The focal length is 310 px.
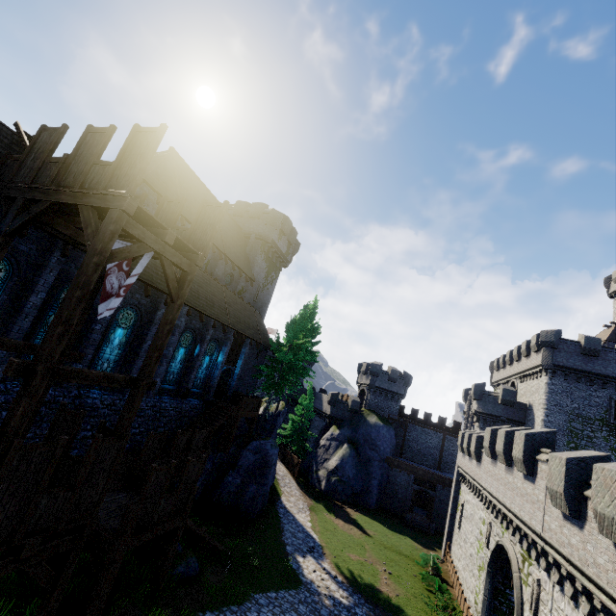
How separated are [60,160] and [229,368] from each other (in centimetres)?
1960

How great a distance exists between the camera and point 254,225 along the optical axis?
33875 millimetres

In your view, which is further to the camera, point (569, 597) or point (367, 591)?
point (367, 591)

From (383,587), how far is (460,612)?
5.22m

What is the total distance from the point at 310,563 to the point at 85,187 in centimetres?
2536

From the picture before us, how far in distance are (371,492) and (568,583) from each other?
1136 inches

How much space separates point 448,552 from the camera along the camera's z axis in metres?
27.9

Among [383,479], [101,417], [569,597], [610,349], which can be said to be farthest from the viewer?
[383,479]

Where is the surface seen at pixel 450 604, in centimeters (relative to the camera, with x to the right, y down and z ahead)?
(918, 1907, 1978)

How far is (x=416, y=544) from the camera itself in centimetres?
2970

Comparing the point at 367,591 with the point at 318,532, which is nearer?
the point at 367,591

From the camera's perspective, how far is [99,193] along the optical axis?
25.6ft

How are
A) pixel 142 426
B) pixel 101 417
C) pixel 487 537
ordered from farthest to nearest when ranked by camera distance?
pixel 487 537, pixel 142 426, pixel 101 417

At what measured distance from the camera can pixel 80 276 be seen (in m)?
7.06

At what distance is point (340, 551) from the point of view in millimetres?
24141

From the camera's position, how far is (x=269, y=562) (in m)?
19.7

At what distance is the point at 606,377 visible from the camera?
2909 centimetres

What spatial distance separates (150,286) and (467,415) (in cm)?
4196

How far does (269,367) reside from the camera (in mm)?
28500

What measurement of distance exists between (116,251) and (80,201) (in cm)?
177

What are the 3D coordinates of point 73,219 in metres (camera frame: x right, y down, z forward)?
(-7.76, -2.92, 10.20)

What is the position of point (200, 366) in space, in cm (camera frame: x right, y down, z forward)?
(-797, 432, 2286)

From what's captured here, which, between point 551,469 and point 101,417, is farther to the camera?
point 101,417
